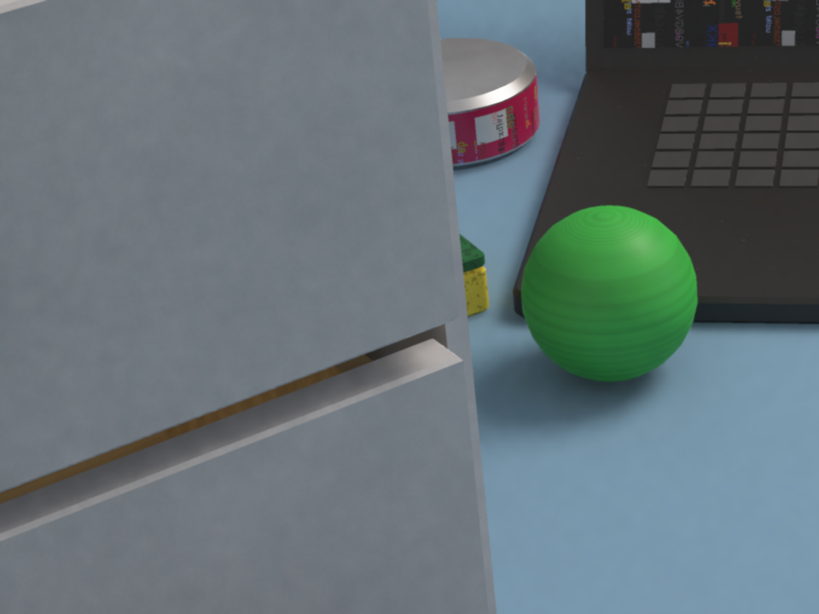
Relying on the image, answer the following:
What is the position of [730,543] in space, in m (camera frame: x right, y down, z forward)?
(0.109, 0.080, 0.758)

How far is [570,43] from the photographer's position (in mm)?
1162

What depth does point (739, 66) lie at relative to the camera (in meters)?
1.084

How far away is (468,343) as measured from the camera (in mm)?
491

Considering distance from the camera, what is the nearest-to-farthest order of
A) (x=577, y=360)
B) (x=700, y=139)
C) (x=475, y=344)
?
(x=577, y=360), (x=475, y=344), (x=700, y=139)

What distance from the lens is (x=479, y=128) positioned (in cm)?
102.9

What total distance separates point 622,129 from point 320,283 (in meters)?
0.600

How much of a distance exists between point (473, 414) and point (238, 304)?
79 millimetres

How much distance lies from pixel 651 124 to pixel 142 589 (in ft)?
2.032

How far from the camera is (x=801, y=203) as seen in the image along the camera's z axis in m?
0.949

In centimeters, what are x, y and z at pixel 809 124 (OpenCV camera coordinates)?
(18.1, -8.3, 101.5)

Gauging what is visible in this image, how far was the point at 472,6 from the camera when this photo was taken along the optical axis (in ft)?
4.013

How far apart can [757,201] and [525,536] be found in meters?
0.245

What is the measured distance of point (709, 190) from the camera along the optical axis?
969mm

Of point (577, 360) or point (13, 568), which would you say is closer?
point (13, 568)

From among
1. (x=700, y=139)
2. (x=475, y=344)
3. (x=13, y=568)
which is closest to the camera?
(x=13, y=568)

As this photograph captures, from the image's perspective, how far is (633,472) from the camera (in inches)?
31.60

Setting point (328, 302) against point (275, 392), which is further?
point (275, 392)

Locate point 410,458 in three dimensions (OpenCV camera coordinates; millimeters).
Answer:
(0, 32, 479)

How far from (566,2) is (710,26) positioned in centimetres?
14.4

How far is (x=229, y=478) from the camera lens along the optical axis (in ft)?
1.496

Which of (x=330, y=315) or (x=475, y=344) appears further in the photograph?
(x=475, y=344)

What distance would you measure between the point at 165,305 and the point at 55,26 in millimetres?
62
